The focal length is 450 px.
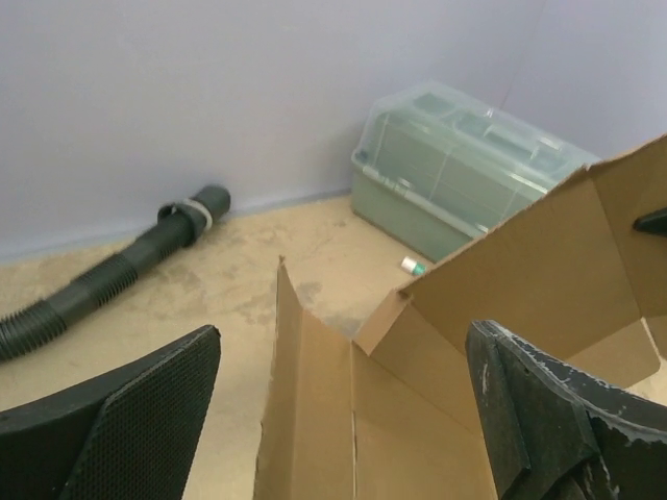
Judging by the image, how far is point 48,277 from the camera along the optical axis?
0.608 m

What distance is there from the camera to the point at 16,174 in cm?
58.9

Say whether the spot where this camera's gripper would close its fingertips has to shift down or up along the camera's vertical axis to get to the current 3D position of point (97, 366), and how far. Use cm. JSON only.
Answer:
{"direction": "down", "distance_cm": 10.6}

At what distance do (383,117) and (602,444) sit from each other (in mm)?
652

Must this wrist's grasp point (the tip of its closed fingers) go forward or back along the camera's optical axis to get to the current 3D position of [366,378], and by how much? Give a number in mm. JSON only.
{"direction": "forward", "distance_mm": 221}

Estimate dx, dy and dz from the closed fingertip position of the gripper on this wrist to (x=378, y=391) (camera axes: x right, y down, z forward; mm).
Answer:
(33, 94, 228)

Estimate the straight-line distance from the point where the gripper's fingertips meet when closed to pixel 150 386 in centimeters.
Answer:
6.3

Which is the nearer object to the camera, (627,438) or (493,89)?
(627,438)

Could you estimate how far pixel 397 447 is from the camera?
35.6 cm

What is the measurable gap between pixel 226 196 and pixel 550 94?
0.661 m

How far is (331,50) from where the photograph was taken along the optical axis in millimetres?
690

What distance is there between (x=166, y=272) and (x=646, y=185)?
0.577m

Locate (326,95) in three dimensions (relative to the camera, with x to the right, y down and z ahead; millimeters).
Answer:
(-9, -252, 735)

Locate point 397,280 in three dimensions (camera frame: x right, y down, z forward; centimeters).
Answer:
(10.2, 4.8, 70.0)

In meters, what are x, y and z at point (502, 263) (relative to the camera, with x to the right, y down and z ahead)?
(0.145, 0.011, 0.370)

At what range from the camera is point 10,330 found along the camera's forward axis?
50.3cm

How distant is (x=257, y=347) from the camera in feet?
1.886

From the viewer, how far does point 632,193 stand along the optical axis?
13.26 inches

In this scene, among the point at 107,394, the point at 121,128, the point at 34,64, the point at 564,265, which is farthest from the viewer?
the point at 121,128

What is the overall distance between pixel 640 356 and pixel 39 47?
2.430 ft

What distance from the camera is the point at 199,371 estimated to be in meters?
0.134

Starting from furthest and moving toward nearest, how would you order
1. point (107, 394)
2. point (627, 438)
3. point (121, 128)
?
point (121, 128)
point (107, 394)
point (627, 438)

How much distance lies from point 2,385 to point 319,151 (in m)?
0.544

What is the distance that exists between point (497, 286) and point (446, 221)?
0.282 meters

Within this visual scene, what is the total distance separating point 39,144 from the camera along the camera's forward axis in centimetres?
58.0

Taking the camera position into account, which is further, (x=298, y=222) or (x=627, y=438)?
(x=298, y=222)
